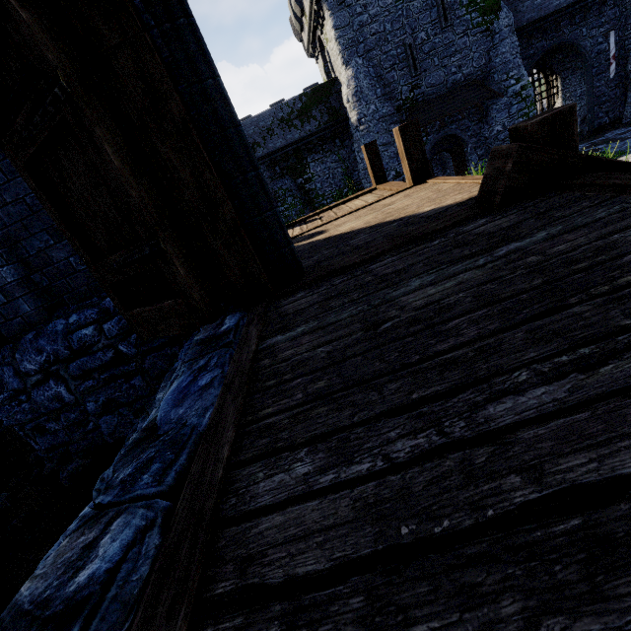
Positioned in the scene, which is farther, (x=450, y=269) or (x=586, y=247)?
(x=450, y=269)

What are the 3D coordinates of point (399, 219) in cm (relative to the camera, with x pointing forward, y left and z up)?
(378, -101, 115)

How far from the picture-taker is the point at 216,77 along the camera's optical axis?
2.51 metres

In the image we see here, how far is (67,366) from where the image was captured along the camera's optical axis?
3.72m

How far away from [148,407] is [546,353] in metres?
3.68

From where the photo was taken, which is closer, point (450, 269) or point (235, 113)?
point (450, 269)

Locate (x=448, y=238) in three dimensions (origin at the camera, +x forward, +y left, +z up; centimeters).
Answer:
(259, -109, 63)

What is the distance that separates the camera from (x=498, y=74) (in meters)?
19.9

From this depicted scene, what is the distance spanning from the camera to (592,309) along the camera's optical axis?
1.23 meters

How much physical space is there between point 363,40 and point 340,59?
1.60m

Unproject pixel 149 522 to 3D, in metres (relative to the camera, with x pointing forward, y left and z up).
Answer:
(1.22, 0.64, -0.80)

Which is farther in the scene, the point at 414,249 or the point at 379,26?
the point at 379,26

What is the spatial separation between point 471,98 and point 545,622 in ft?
85.0

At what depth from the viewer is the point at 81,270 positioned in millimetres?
3926

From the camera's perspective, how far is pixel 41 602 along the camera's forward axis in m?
1.02

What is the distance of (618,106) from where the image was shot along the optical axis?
2417cm

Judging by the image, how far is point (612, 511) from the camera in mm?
681

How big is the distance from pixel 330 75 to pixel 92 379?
29334mm

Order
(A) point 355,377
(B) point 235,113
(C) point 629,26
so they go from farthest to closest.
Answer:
1. (C) point 629,26
2. (B) point 235,113
3. (A) point 355,377

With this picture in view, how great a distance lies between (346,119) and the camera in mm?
23109

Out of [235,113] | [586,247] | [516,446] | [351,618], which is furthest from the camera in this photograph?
[235,113]

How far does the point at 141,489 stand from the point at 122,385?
9.54 feet

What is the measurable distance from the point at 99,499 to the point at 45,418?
3.38 meters
